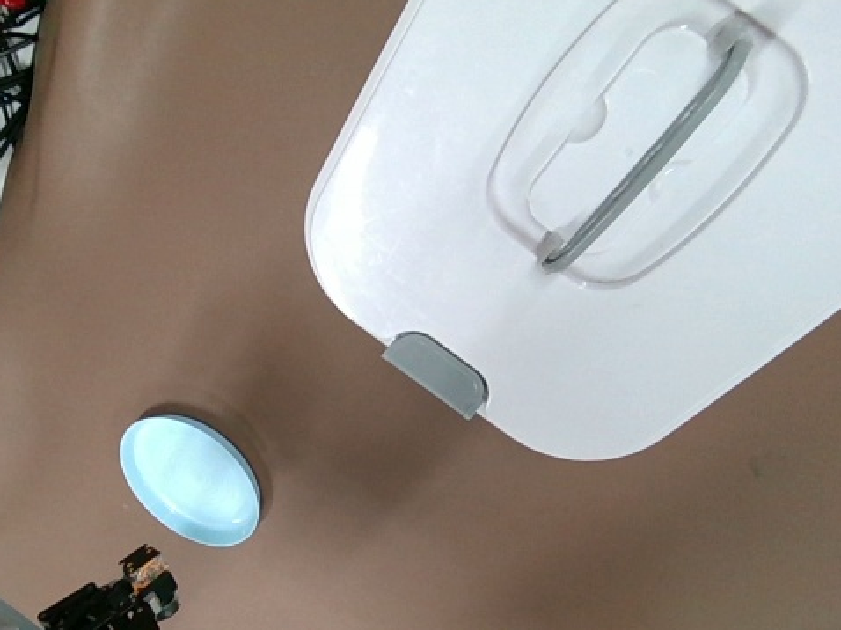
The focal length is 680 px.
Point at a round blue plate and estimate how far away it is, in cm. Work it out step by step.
Pixel: (194, 481)
Edges: (135, 422), (248, 536)
Size in pixels = √((248 − 135)² + (536 − 422)²) = 161 px
Physical size ≈ 17.8 cm
Distance from the camera = focal length × physical size ÷ size in pixels = 680 × 17.8 ÷ 161 = 75.2 cm
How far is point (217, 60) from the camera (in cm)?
49.8
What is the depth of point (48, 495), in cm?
88.8
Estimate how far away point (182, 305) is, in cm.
66.6
